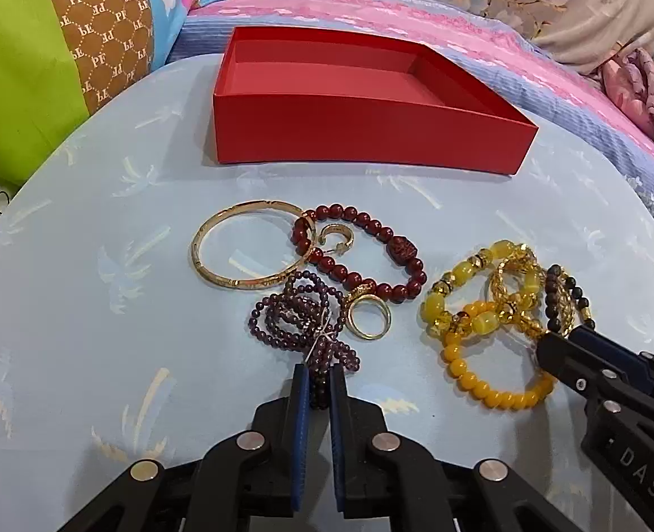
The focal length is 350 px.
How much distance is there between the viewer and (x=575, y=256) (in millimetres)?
208

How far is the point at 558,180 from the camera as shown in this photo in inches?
11.08

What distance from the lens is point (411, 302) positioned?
0.16 meters

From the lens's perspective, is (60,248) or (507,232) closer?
(60,248)

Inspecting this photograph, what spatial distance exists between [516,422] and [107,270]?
0.21 metres

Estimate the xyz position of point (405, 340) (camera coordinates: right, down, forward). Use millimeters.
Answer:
(35, 33, 148)

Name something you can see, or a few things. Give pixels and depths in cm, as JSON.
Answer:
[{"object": "table", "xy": [64, 369], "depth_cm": 11.2}, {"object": "open red box", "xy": [363, 126], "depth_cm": 20.7}]

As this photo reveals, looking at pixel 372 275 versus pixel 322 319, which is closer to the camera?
pixel 322 319

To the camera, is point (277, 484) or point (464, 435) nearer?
point (277, 484)

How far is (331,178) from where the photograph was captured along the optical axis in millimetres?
215

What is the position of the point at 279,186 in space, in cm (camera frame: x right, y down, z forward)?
(-2.9, -4.8, 20.4)

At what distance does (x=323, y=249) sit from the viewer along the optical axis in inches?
6.95

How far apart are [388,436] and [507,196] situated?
0.744 ft

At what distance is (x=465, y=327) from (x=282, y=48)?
37.1 cm

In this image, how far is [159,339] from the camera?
0.13 m

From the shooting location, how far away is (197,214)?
0.18 metres

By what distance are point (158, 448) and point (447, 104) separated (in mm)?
396

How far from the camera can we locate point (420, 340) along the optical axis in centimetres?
14.9
